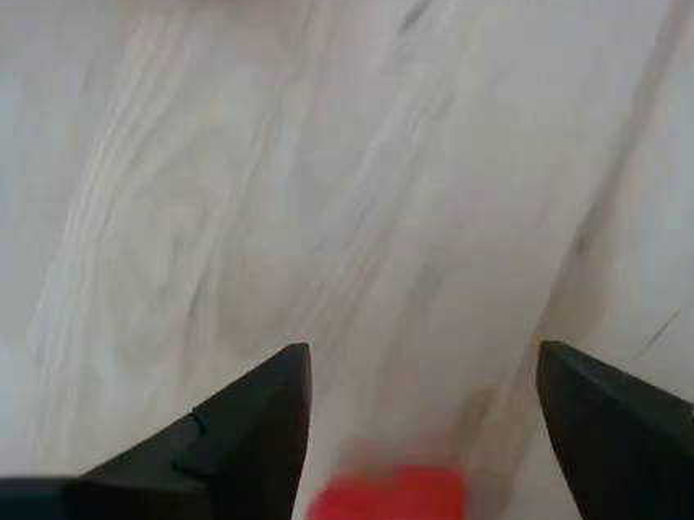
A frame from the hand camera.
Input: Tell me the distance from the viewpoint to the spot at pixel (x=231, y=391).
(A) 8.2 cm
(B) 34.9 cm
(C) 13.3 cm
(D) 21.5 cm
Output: A
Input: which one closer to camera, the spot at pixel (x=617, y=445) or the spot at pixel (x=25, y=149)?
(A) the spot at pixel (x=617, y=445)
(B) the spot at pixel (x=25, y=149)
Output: A
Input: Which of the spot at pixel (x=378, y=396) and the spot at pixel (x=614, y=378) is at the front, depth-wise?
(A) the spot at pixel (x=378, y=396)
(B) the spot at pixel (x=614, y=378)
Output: B
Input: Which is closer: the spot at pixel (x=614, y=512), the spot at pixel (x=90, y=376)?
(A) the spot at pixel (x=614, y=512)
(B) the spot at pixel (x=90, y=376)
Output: A
